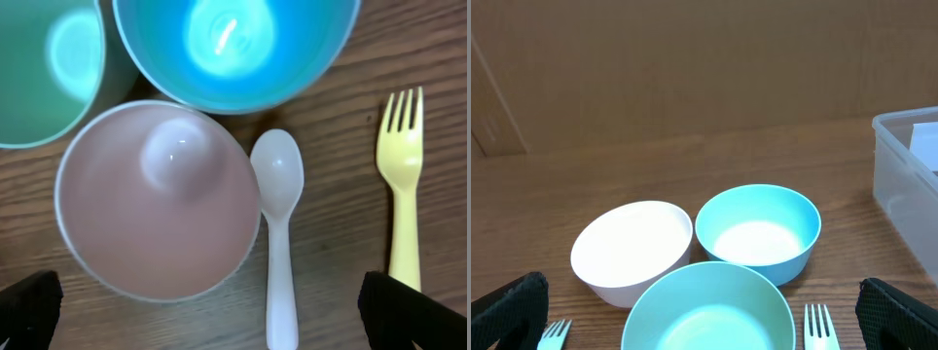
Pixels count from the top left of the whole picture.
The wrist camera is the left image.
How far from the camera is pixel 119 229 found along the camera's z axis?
0.132 metres

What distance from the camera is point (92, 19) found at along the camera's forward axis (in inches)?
6.66

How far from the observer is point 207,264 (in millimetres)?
127

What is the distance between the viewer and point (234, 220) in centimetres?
13.0

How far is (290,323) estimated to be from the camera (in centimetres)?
21.8

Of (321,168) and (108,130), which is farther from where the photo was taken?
(321,168)

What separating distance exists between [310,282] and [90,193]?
156 millimetres

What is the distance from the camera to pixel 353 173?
19.6cm

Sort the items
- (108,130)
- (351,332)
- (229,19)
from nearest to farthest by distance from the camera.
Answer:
(108,130) → (229,19) → (351,332)

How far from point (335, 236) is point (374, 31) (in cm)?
12.1

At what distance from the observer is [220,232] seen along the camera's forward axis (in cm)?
13.4

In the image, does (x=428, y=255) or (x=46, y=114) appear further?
(x=428, y=255)

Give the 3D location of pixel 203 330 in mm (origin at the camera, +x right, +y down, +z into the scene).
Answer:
(-21, 111, 224)

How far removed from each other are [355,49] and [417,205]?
101mm

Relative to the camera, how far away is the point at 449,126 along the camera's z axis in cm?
19.0

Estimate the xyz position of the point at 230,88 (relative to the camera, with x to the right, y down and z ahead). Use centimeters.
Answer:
(-0.2, -4.7, 17.3)

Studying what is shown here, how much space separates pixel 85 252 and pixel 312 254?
0.143 meters
